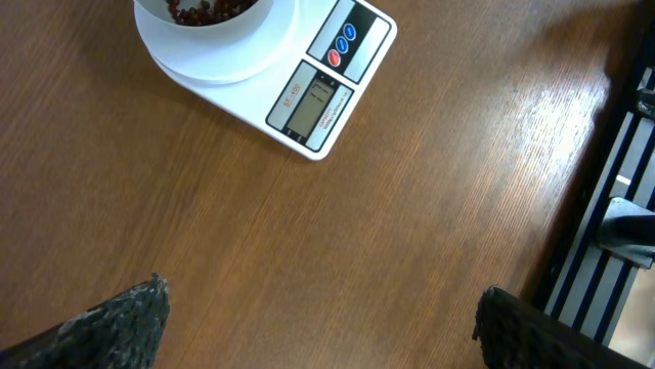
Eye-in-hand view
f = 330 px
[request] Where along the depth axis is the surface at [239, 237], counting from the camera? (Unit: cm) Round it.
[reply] about 31 centimeters
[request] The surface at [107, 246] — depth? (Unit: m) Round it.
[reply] about 0.30 meters
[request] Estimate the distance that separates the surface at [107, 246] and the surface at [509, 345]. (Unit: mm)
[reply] about 334 millimeters
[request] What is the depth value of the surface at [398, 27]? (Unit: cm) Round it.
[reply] about 33 centimeters
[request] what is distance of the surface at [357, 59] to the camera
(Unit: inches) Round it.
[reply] about 12 inches
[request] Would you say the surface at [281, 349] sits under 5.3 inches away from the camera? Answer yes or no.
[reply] no
